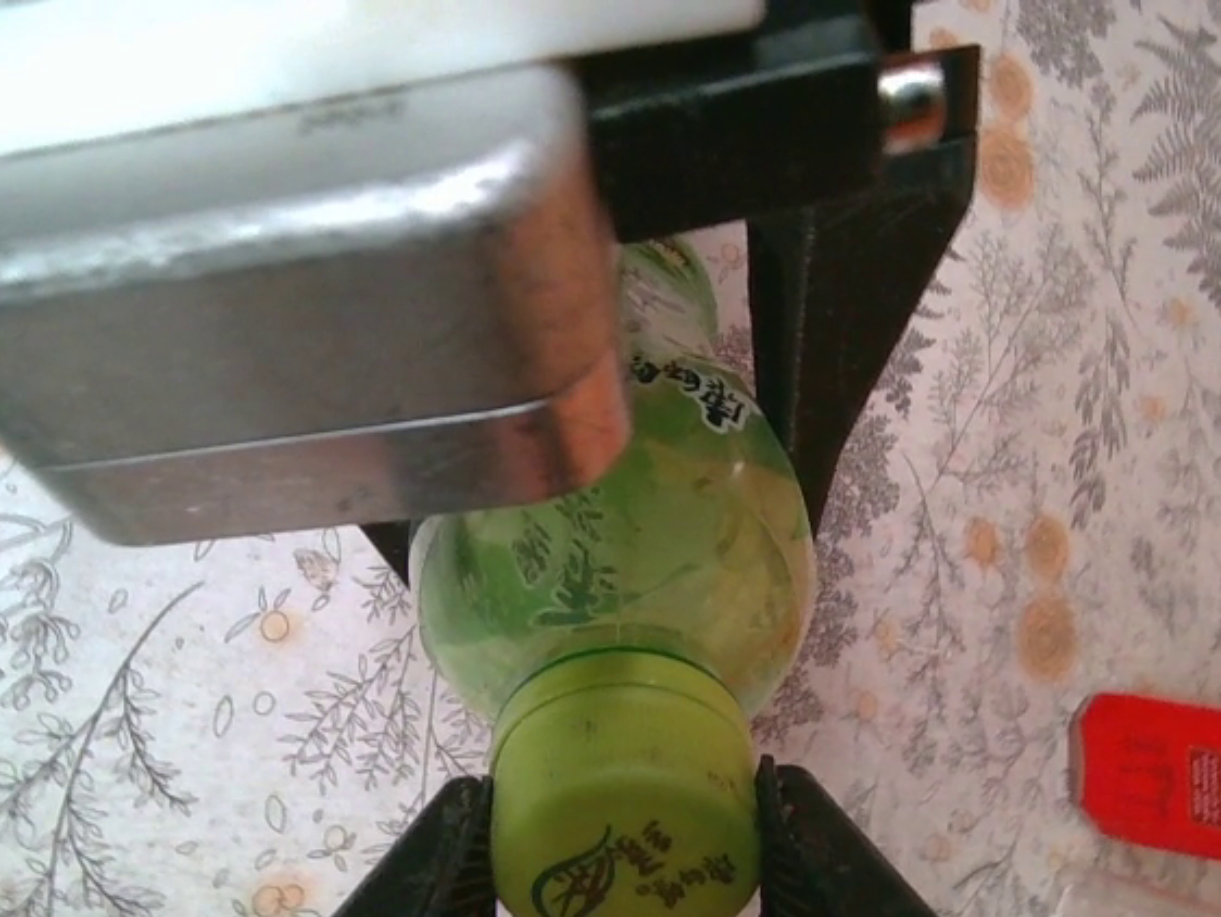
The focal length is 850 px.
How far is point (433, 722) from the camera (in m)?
0.262
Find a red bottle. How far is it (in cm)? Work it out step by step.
Position in the image: (1176, 776)
Endpoints: (1175, 850), (1198, 704)
Size in the image = √((1198 - 1175)² + (850 - 704)²) = 148 px
Actual size ≈ 5.8 cm
Distance from the camera = focal length × actual size / size in the image = 850 × 5.8 / 148 = 33.3 cm
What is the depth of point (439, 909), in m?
0.071
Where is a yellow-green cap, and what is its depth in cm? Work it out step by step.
Position in the image: (626, 842)
Endpoints: (494, 801), (754, 801)
Size in the image = 754 - 494 = 260 px
Actual size ≈ 2.7 cm
Distance from the camera = focal length × actual size / size in the image = 850 × 2.7 / 260 = 8.8 cm
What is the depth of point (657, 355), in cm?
12.1
